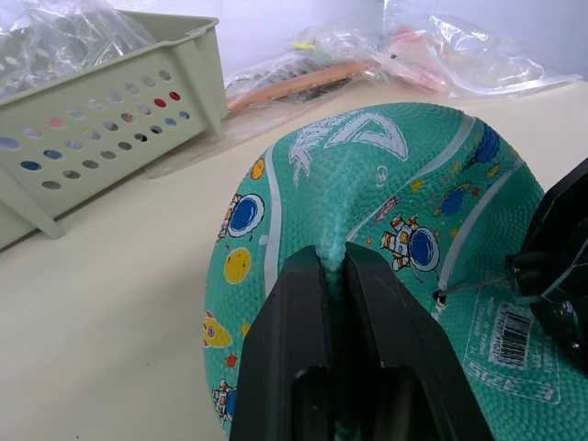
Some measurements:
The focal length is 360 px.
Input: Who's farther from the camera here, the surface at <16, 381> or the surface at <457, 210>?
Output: the surface at <16, 381>
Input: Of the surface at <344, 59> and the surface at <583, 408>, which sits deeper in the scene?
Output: the surface at <344, 59>
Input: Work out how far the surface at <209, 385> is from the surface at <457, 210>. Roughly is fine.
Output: 0.12 m
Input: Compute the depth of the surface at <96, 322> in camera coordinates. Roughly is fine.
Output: 0.23 m
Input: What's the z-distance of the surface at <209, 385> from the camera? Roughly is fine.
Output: 0.12 m
